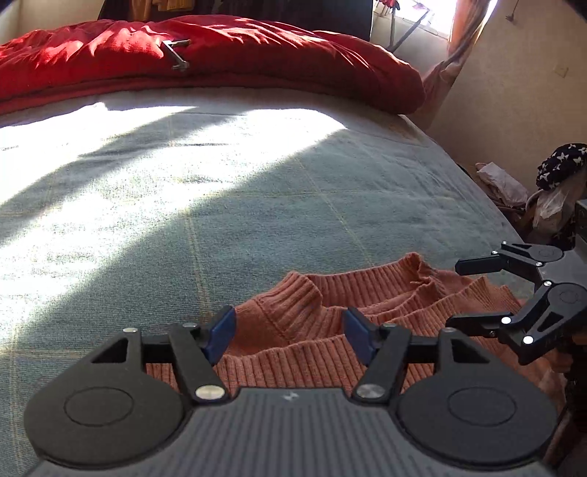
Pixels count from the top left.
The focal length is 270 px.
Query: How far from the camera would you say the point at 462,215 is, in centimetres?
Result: roughly 42.9 cm
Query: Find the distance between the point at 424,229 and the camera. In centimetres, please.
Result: roughly 33.8 cm
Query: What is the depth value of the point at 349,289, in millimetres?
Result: roughly 220 mm
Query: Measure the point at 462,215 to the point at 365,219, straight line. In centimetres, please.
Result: roughly 26.1 cm
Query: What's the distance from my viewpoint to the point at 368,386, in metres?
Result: roughly 0.062 m
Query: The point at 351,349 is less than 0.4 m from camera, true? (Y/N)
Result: Y
